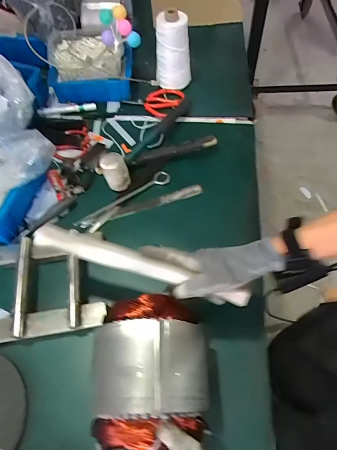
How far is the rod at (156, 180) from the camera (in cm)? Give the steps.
Edges: (73, 227), (168, 174)
Actual size ≈ 22.5 cm
Apparent size = √((168 − 73)² + (227 − 174)²) = 109 px
Focal length ≈ 320 px
Distance = focal length × actual size / apparent size = 320 × 22.5 / 109 = 66.1 cm
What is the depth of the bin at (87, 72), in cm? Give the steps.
Edges: (49, 69), (132, 69)
Actual size ≈ 20.0 cm
Apparent size = 132 − 49 = 83 px
Distance = focal length × actual size / apparent size = 320 × 20.0 / 83 = 77.1 cm
